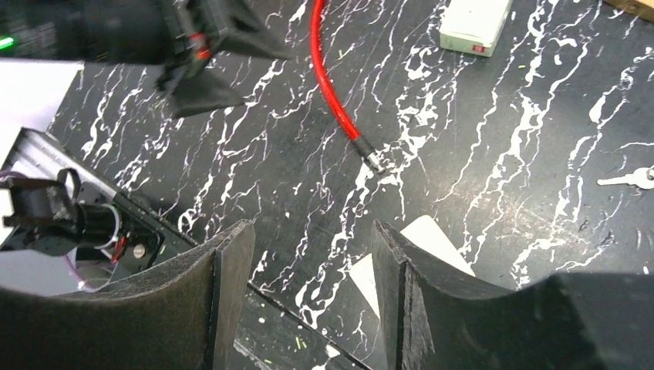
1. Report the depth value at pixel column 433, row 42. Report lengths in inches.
Somewhere near 15 in.
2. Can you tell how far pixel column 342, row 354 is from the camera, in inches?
Roughly 14 in from the viewpoint.
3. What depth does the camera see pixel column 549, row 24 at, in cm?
Roughly 35 cm.
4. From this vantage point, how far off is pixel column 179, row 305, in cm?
Depth: 7 cm.
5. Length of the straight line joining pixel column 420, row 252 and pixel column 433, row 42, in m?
I'd say 0.36 m.
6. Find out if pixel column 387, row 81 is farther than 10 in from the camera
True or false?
True
